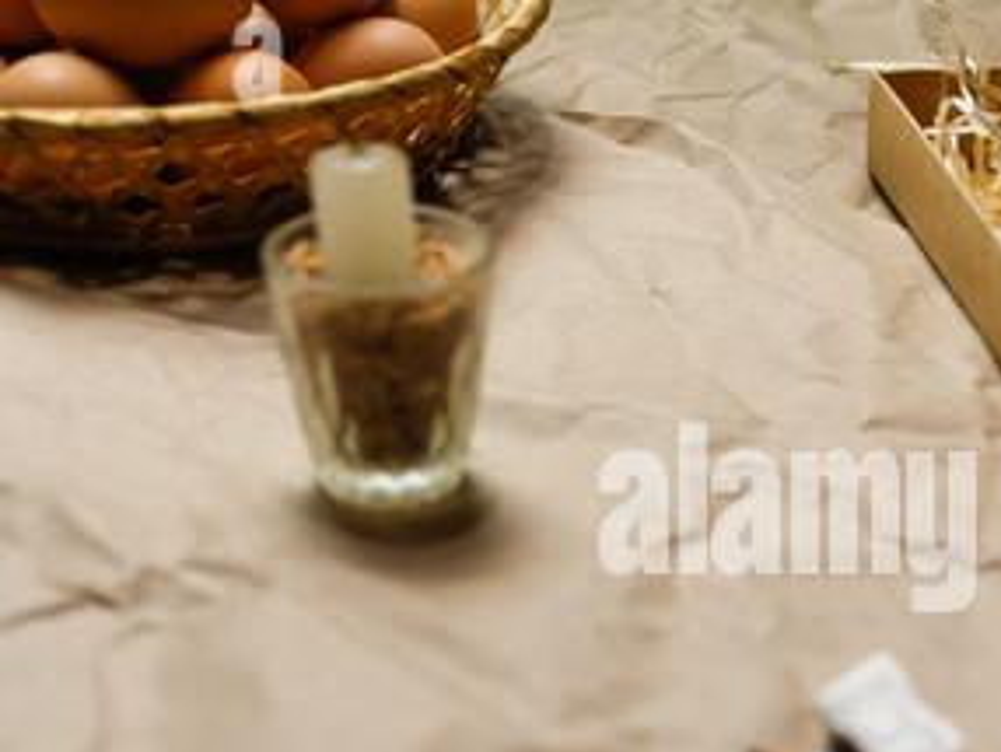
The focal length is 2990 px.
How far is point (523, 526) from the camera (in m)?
0.685
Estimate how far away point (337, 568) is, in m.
0.666
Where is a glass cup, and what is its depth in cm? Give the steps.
Pixel: (386, 365)
Opposite edges: (393, 519), (418, 208)
Size in the image = sqrt((418 - 393)^2 + (519 - 208)^2) = 312 px
Physical size: about 6.9 cm
Distance from the camera = focal length * physical size / size in the image = 2990 * 6.9 / 312 = 66.1 cm
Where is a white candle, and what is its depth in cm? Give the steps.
Pixel: (365, 215)
Opposite edges: (351, 145), (379, 285)
Size in the image = sqrt((379 - 351)^2 + (285 - 145)^2) = 143 px
Physical size: about 3.1 cm
Distance from the camera = focal length * physical size / size in the image = 2990 * 3.1 / 143 = 64.8 cm
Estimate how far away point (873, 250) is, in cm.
83.0
